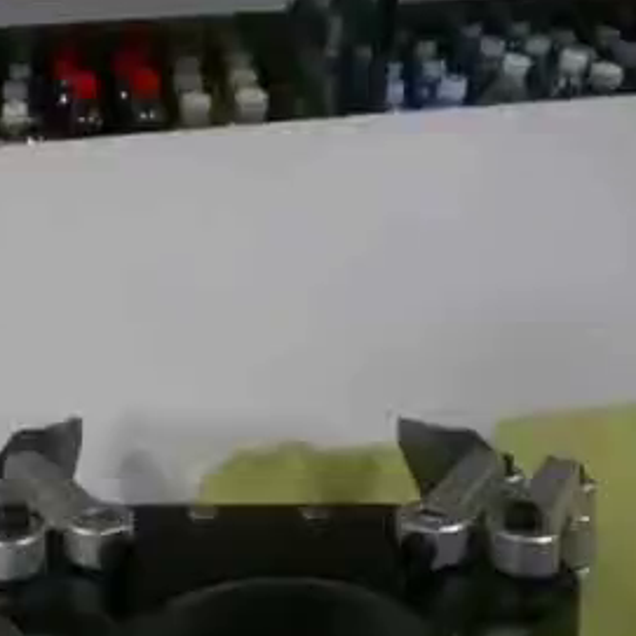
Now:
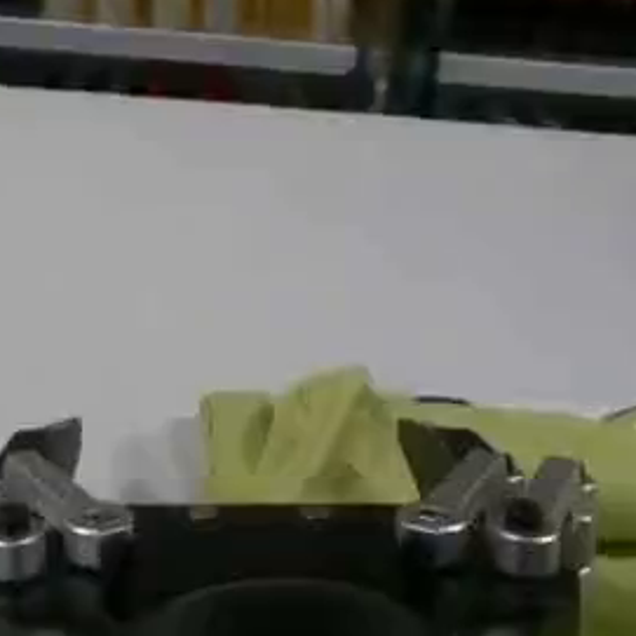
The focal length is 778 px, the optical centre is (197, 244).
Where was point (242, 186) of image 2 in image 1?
[229, 308]
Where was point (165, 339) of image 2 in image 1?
out of view
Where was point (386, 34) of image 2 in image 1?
out of view
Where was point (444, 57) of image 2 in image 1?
out of view
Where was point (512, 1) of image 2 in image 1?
out of view
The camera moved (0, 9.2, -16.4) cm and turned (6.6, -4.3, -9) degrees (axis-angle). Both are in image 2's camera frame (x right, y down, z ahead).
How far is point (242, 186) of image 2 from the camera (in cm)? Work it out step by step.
In image 1: (229, 308)
Lens distortion: small
Without the rotation = (229, 308) rotated by (-6.6, 4.3, 9) degrees = (271, 409)
Disparity in y = 409 − 186 = 223 px
Pixels from centre = 409 − 244 = 165 px
Depth = (focal length × move down − pixels from centre × move ahead) / disparity = (778 × 9.2 − 165 × (-16.4)) / 223 = (7157.6 − (-2706)) / 223 = 9863.6 / 223 = 44.2 cm
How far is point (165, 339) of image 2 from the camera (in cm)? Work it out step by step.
In image 1: out of view, so can't triangulate
Estimated depth ≈ 30.4 cm
